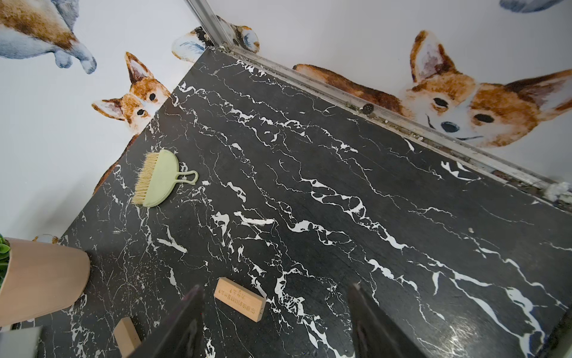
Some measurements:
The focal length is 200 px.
In the picture from the camera on the wrist, what's the up/down difference between the tan block seen at x=239, y=297 and the gripper's direction line (mm)? A rough figure will do.

down 169 mm

Is the brush seen at x=158, y=179 on the gripper's right or left side?

left

what depth is the brush seen at x=158, y=179 at
(Unit: mm) A rough figure will do.

approximately 418 mm

